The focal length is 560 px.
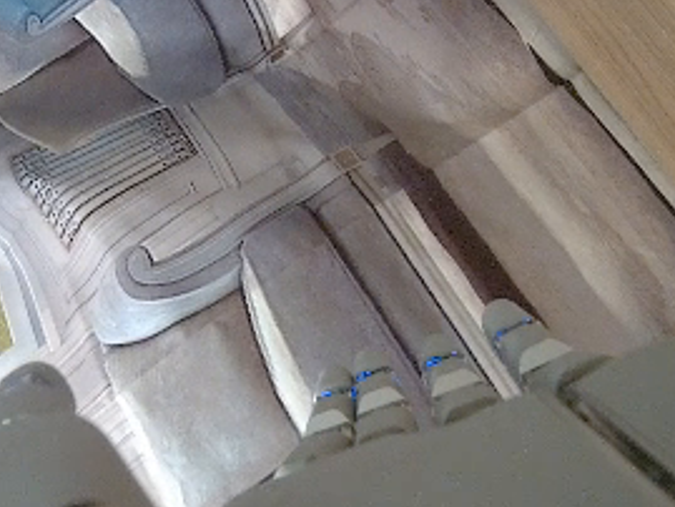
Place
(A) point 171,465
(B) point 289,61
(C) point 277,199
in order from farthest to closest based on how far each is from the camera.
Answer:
(B) point 289,61 > (C) point 277,199 > (A) point 171,465

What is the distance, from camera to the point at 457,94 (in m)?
0.618

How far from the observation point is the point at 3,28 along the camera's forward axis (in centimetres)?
71.2

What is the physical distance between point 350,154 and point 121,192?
0.802 feet

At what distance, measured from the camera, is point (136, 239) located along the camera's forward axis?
0.558m

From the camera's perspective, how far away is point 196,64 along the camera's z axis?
2.266 ft

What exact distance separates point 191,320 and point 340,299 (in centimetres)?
14.5

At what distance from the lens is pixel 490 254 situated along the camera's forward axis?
1.770 ft

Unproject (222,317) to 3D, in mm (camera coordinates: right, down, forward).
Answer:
(-113, 58, 525)

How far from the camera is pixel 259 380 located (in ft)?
1.668

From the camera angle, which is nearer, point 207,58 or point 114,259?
point 114,259

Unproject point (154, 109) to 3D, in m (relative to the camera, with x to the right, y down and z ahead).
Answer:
(-0.220, -0.155, 0.659)

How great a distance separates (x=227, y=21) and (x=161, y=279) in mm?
320

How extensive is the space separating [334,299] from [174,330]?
16.0 cm

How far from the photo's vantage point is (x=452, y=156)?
0.577 meters

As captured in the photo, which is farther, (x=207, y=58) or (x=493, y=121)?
(x=207, y=58)

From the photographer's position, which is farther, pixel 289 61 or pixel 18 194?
pixel 289 61

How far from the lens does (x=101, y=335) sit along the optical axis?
55.7 centimetres

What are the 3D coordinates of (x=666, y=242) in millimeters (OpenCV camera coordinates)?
(304, -6, 558)

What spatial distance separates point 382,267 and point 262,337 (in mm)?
129

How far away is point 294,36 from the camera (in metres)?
0.687

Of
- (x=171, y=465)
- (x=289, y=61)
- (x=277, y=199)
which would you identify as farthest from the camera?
(x=289, y=61)

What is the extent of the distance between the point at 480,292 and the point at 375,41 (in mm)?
301
